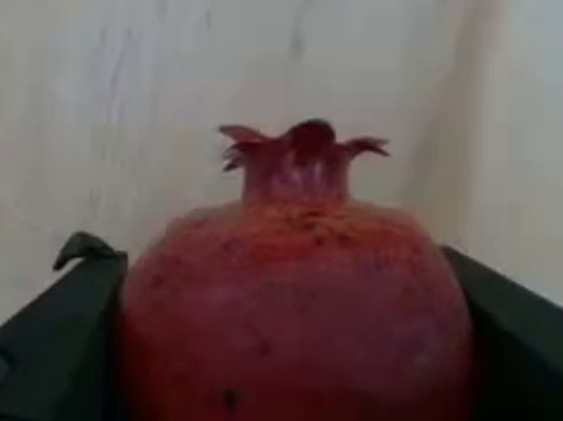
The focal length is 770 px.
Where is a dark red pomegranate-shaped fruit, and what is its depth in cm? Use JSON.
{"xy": [294, 322], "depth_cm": 7.5}
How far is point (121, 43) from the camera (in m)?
0.136
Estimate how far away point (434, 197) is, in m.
0.131
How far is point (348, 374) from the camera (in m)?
0.074
